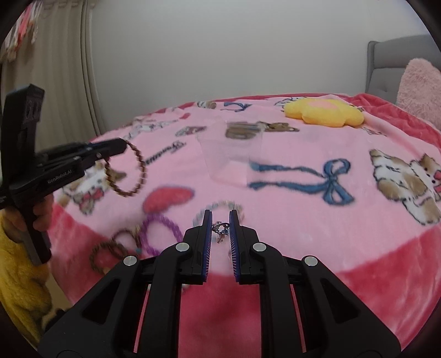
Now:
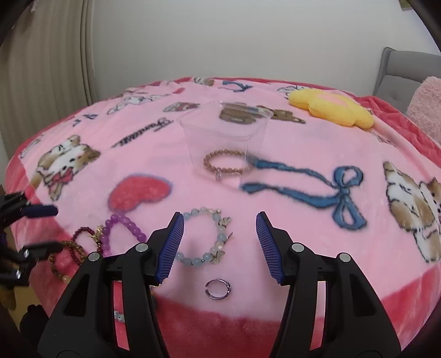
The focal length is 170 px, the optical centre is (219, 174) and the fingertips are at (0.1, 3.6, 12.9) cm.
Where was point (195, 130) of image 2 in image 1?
[212, 143]
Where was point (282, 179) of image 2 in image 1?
[280, 176]
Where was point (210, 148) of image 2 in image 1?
[222, 159]
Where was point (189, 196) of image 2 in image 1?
[209, 195]
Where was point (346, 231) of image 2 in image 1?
[335, 206]
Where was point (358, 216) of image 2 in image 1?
[346, 195]
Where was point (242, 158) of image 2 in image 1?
[246, 165]
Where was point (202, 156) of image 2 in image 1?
[216, 166]
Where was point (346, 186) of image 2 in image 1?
[334, 174]
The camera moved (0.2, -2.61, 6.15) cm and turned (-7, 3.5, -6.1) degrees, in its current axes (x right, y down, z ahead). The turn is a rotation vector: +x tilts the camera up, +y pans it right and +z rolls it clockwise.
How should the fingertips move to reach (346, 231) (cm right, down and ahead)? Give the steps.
Same point in image 1: (335, 206)
Lens distortion: too large to triangulate
Estimated depth ≈ 13.7 cm
Right of the camera ≈ 13.6 cm
Down from the camera ≈ 6.2 cm
Offset = (right, down, depth) - fingertips = (13.6, 6.2, 13.7) - (0.1, 3.6, 12.9) = (13.5, 2.6, 0.8) cm
Would the fingertips close on that exact spot? no
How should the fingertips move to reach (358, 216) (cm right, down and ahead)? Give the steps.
Same point in image 1: (346, 195)
Lens distortion: too large to triangulate
Estimated depth ≈ 14.7 cm
Right of the camera ≈ 16.6 cm
Down from the camera ≈ 5.1 cm
Offset = (right, down, depth) - fingertips = (16.6, 5.1, 14.7) - (0.1, 3.6, 12.9) = (16.5, 1.5, 1.8) cm
Would the fingertips close on that exact spot? no
